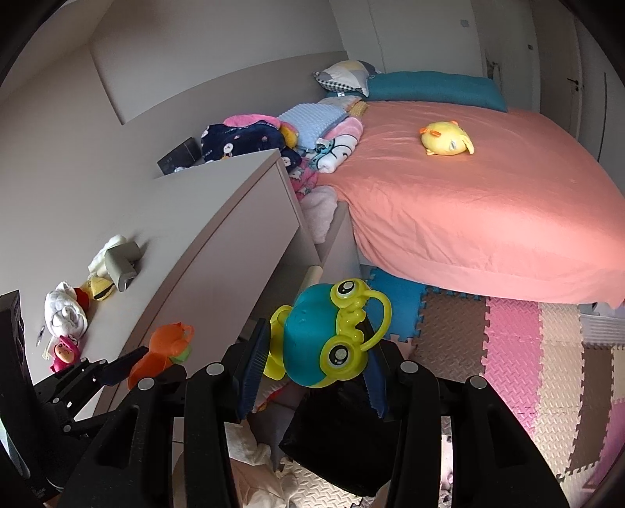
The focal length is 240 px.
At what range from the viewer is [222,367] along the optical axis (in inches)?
2.92

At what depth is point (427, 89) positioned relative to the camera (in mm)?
1232

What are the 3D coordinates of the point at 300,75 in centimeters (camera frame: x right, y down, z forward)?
(-7.8, -123.0, 122.2)

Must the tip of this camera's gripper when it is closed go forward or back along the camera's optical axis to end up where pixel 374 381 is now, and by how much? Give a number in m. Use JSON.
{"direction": "back", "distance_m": 0.051}

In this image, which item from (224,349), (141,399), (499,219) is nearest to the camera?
(141,399)

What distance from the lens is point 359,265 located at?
1003mm

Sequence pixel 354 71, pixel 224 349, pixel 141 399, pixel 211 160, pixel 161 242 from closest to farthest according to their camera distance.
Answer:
1. pixel 141 399
2. pixel 161 242
3. pixel 224 349
4. pixel 211 160
5. pixel 354 71

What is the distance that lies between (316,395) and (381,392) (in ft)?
2.235

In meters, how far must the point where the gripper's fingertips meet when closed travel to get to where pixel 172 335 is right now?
0.116

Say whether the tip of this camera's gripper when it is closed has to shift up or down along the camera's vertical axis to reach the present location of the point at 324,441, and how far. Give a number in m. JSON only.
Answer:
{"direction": "down", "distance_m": 0.542}

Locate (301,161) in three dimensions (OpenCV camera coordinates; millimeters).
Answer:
(-34, -312, 697)

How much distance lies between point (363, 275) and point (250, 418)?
0.767 meters

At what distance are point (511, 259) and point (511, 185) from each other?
24.7 cm

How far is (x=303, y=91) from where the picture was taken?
50.44 inches

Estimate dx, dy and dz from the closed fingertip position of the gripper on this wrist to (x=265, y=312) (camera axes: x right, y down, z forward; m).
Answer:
(-0.113, 0.082, 0.429)

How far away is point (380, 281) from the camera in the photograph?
1.030 metres

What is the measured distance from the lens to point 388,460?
52.1 cm

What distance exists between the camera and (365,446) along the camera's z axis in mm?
582

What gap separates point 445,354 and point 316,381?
0.840 meters

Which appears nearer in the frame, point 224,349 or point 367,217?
point 224,349

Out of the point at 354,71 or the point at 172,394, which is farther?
the point at 354,71

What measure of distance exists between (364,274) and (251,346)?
99.7 centimetres

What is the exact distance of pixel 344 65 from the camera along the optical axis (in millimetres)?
1399

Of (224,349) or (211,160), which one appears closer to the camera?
(224,349)

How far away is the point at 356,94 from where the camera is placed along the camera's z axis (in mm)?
1423

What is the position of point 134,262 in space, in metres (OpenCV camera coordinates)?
(-0.259, 0.000, 0.281)

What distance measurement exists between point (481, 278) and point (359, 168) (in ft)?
1.989
